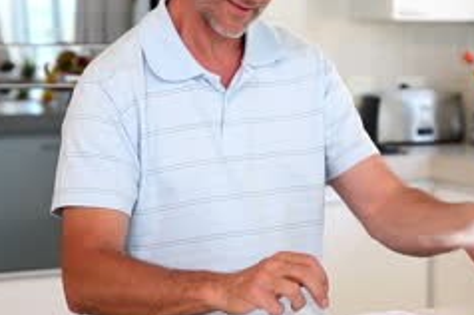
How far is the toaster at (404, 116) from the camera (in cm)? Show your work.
Edges: (361, 119), (464, 110)
True span ≈ 37.9 cm
Apparent span = √((464 − 361)² + (119 − 110)²) = 103 px
Focal length ≈ 1370 px
Distance from the camera = focal length × true span ÷ apparent span = 1370 × 37.9 ÷ 103 = 504.1 cm
